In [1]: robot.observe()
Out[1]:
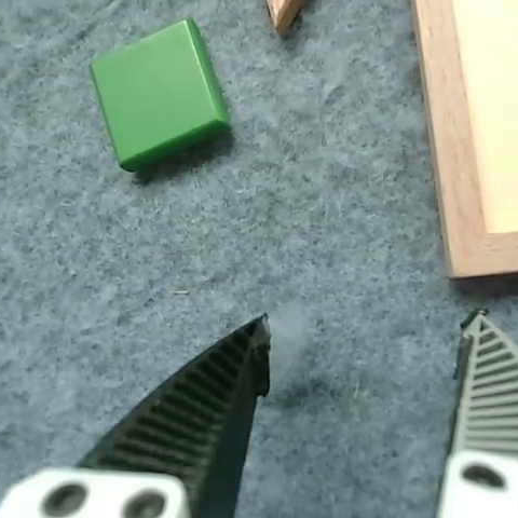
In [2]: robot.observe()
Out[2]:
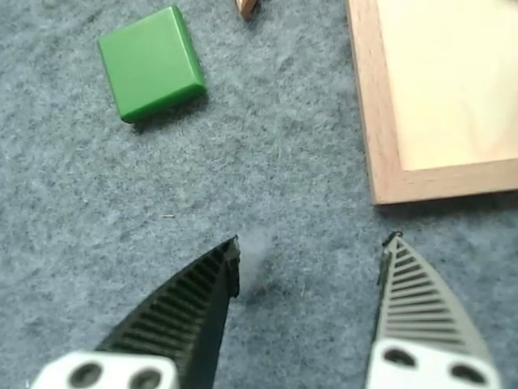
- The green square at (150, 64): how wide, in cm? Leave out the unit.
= 4
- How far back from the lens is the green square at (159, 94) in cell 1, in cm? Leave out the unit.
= 14
